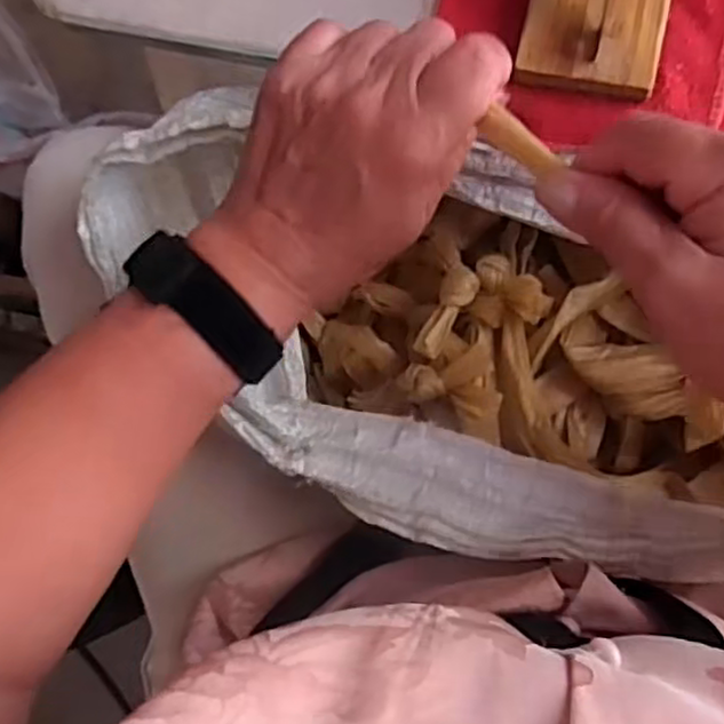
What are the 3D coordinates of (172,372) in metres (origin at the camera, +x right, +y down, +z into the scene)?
(-0.069, 0.004, 0.310)

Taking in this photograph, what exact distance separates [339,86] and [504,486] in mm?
185

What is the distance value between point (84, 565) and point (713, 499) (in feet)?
0.997

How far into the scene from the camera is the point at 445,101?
0.289 meters

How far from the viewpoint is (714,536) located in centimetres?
33.6

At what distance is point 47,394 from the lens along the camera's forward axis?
29.8cm

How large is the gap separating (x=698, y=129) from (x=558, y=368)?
0.695ft

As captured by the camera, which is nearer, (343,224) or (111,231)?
(343,224)

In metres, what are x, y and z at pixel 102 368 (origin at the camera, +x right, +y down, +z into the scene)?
(-0.092, 0.003, 0.302)

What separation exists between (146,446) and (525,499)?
0.543 ft

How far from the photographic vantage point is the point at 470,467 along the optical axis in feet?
1.187

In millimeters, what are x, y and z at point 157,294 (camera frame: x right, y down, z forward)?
(-73, -24, 306)

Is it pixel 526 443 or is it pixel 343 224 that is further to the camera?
pixel 526 443

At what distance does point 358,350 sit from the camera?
17.24 inches

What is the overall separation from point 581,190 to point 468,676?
155 millimetres

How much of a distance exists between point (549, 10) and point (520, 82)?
0.104 ft

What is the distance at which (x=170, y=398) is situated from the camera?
0.311 meters

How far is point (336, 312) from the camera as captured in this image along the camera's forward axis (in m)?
0.498

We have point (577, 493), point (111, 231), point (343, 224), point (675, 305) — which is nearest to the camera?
point (675, 305)

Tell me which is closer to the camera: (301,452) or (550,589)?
(550,589)

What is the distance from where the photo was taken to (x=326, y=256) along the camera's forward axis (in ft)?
1.039

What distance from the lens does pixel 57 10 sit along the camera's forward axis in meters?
0.421

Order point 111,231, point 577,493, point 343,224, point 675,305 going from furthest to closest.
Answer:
point 111,231 → point 577,493 → point 343,224 → point 675,305
